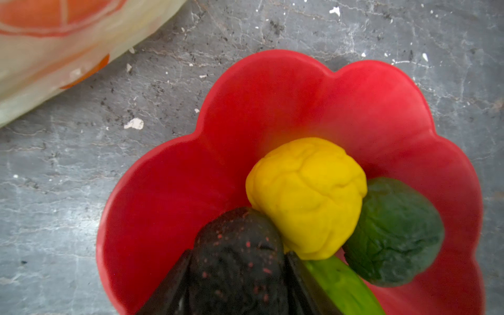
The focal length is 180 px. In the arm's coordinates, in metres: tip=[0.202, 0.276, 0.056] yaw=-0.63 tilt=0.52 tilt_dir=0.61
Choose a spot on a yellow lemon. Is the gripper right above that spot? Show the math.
Yellow lemon: at (305, 185)
Where the gripper would land: (239, 258)
Error right in the image: about 0.034 m
Error up in the image: about 0.037 m
Image right, in the arm's axes = (cos(yaw), sin(yaw)) = (cos(-0.63), sin(-0.63)) = (0.808, -0.589)
Image up, in the arm's axes = (-sin(yaw), cos(yaw)) = (0.589, 0.808)
Move = error right * image right + error up * image up = 0.034 * (0.808, -0.589) + 0.037 * (0.589, 0.808) = (0.049, 0.010) m
New position = tip + move = (0.202, 0.276) + (0.049, 0.010) = (0.251, 0.286) m
Distance to move = sqrt(0.049^2 + 0.010^2) = 0.050 m
Lined up (within 0.02 m)? 0.050 >= 0.02, so no
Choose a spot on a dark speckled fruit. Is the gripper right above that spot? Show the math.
Dark speckled fruit: at (237, 283)
Where the gripper would land: (239, 258)
Error right in the image: about -0.006 m
Error up in the image: about 0.004 m
Image right, in the arm's axes = (cos(yaw), sin(yaw)) = (cos(-0.63), sin(-0.63)) = (0.808, -0.589)
Image up, in the arm's axes = (-sin(yaw), cos(yaw)) = (0.589, 0.808)
Move = error right * image right + error up * image up = -0.006 * (0.808, -0.589) + 0.004 * (0.589, 0.808) = (-0.002, 0.007) m
New position = tip + move = (0.202, 0.276) + (-0.002, 0.007) = (0.200, 0.283) m
Distance to move = sqrt((-0.002)^2 + 0.007^2) = 0.007 m
Lined up (within 0.02 m)? 0.007 < 0.02, so yes
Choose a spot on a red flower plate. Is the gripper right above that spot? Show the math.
Red flower plate: at (279, 99)
Where the gripper would land: (239, 258)
Error right in the image: about 0.028 m
Error up in the image: about 0.086 m
Image right, in the arm's axes = (cos(yaw), sin(yaw)) = (cos(-0.63), sin(-0.63)) = (0.808, -0.589)
Image up, in the arm's axes = (-sin(yaw), cos(yaw)) = (0.589, 0.808)
Move = error right * image right + error up * image up = 0.028 * (0.808, -0.589) + 0.086 * (0.589, 0.808) = (0.073, 0.053) m
New position = tip + move = (0.202, 0.276) + (0.073, 0.053) = (0.275, 0.329) m
Distance to move = sqrt(0.073^2 + 0.053^2) = 0.090 m
Lined up (within 0.02 m)? 0.090 >= 0.02, so no
